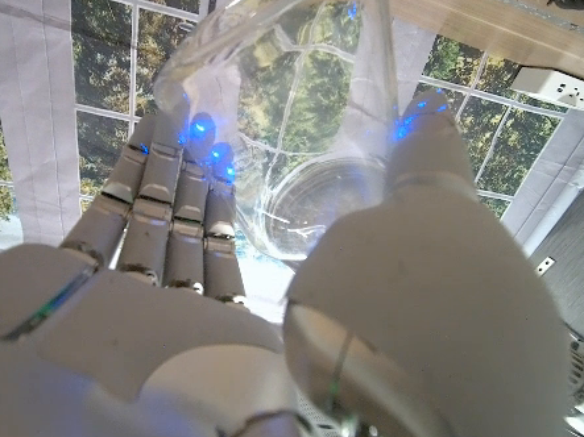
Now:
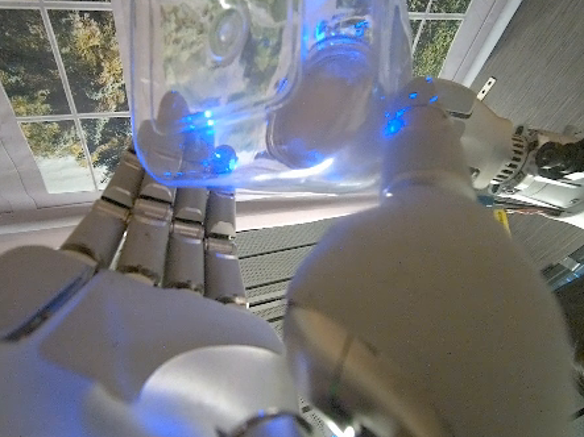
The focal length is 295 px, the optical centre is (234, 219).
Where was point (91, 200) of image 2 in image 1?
hidden
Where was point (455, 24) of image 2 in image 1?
[503, 203]
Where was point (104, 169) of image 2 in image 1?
hidden
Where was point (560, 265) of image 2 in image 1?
out of view
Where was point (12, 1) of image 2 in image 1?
[110, 112]
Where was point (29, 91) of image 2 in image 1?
[98, 177]
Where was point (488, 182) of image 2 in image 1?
hidden
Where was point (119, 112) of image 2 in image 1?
hidden
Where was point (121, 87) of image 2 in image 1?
hidden
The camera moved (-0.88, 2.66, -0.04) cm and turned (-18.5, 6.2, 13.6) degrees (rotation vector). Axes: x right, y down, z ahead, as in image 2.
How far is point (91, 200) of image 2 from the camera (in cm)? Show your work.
In image 1: hidden, so can't triangulate
Estimated depth ≈ 81.1 cm
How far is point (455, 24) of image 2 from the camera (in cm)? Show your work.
In image 1: (503, 203)
Lens distortion: small, but non-square pixels can throw off triangulation
Estimated depth ≈ 78.8 cm
